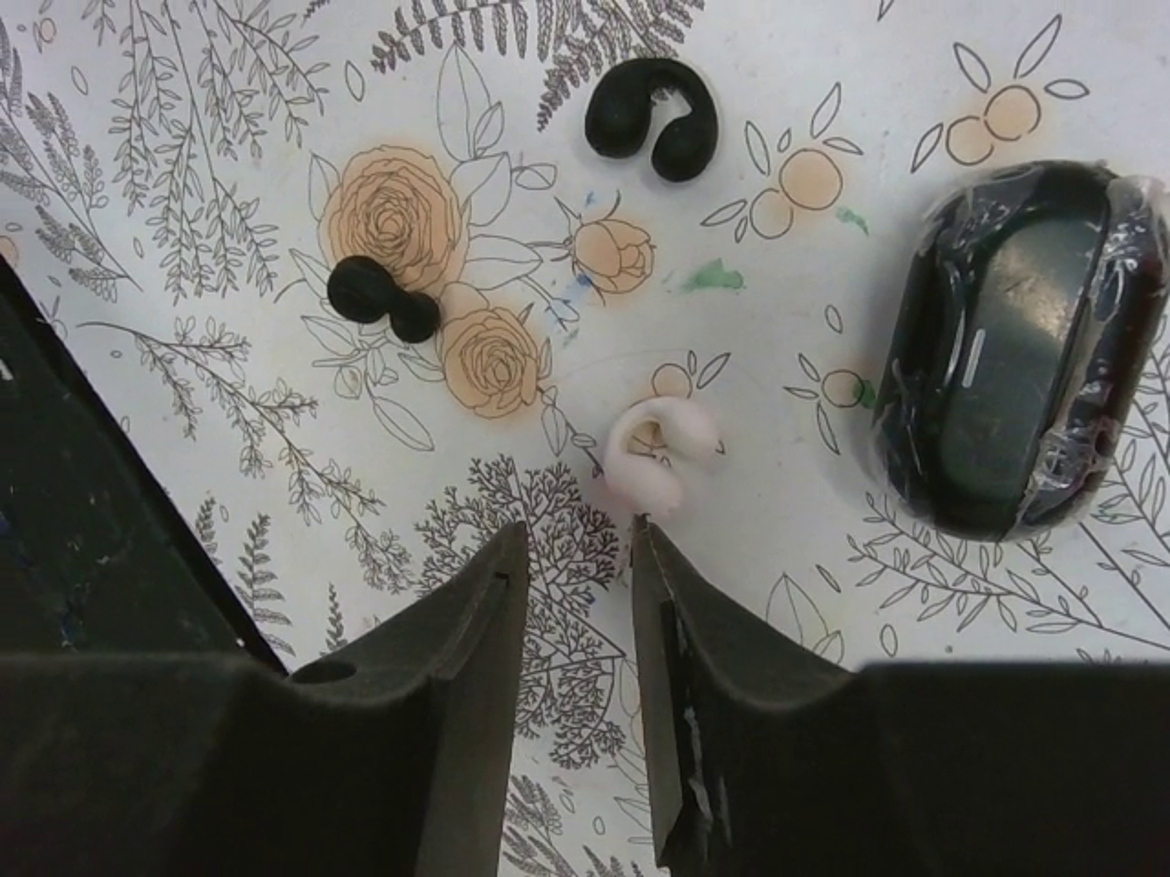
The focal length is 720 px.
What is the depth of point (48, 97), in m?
0.20
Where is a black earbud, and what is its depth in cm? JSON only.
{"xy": [618, 114], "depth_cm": 14.2}
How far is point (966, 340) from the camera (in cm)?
12.1
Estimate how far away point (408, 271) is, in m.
0.18
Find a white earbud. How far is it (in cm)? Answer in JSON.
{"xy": [644, 483], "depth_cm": 16.9}
